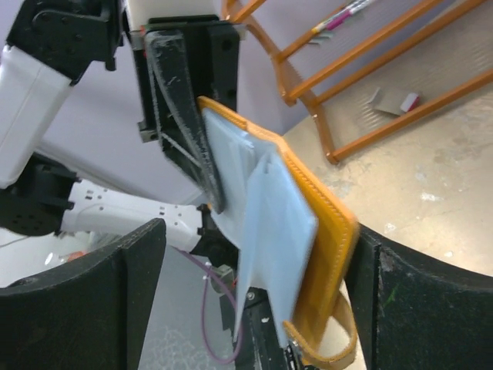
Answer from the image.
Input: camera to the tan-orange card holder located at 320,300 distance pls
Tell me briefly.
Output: 111mm, roughly.
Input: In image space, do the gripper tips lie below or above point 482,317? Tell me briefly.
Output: In the 2D image, the gripper tips are above point 482,317.
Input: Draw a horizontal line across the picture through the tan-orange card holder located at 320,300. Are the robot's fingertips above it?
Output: Yes.
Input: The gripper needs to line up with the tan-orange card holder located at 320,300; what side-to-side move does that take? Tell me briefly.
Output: My estimate is 27mm to the right.
